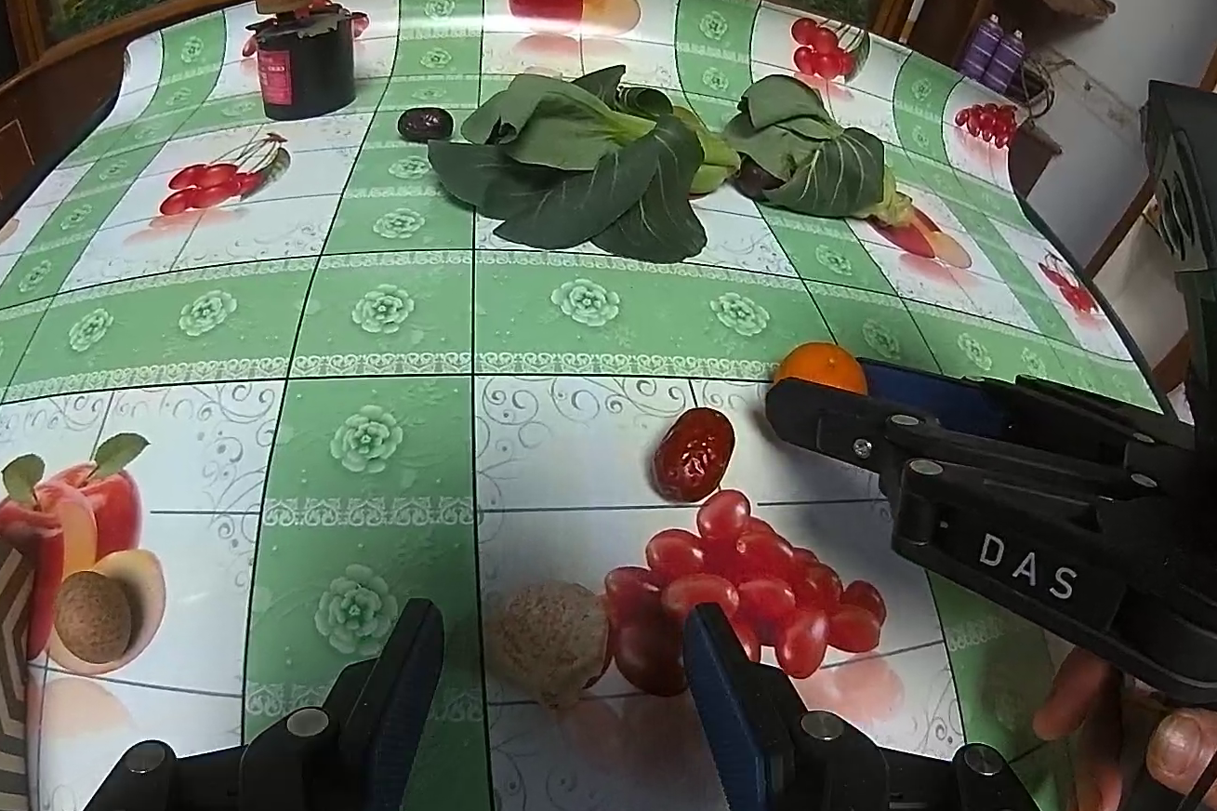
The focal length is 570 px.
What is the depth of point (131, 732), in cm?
10.1
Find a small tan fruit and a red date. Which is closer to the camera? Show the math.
Small tan fruit: pixel (95, 620), depth ≈ 9.9 cm
Red date: pixel (694, 453), depth ≈ 14.5 cm
Depths: 9.9 < 14.5
Closer: small tan fruit
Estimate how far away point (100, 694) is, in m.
0.104
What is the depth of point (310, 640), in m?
0.123
